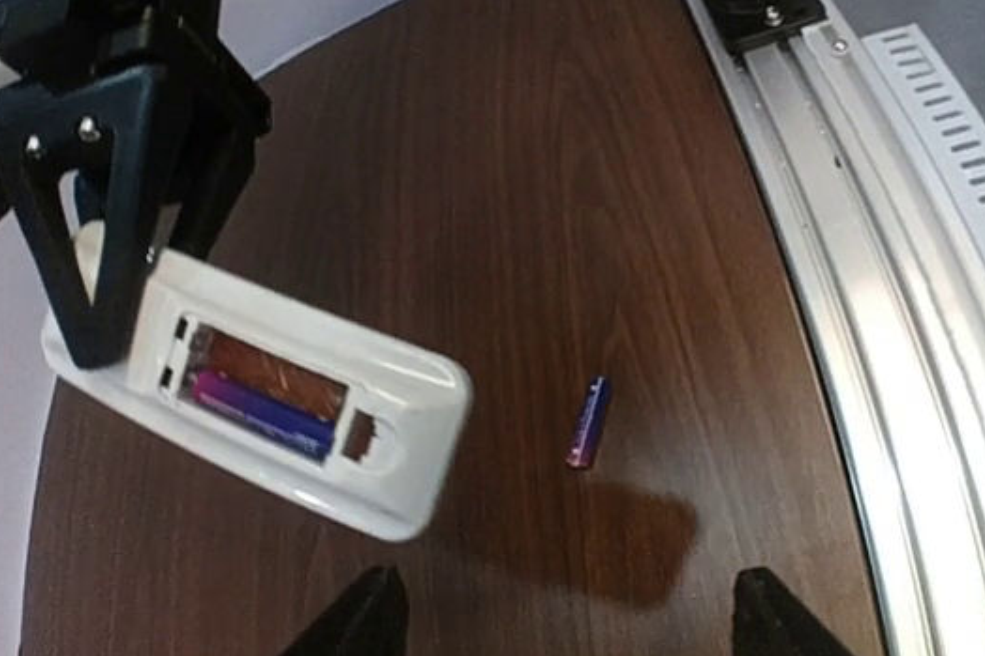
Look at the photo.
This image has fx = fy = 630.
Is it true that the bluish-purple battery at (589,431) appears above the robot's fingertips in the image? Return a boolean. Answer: True
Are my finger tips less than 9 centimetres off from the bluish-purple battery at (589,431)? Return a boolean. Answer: False
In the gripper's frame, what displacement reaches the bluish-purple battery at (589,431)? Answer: Right 1.0 centimetres, down 9.6 centimetres and forward 16.5 centimetres
